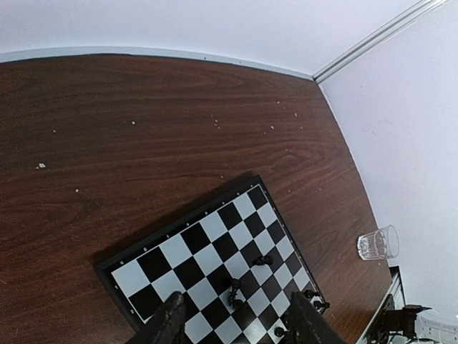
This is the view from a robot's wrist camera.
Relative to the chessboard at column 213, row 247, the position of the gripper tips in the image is lower.
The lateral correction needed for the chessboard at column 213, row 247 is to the left.
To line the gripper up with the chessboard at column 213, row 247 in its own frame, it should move 0.031 m left and 0.118 m down.
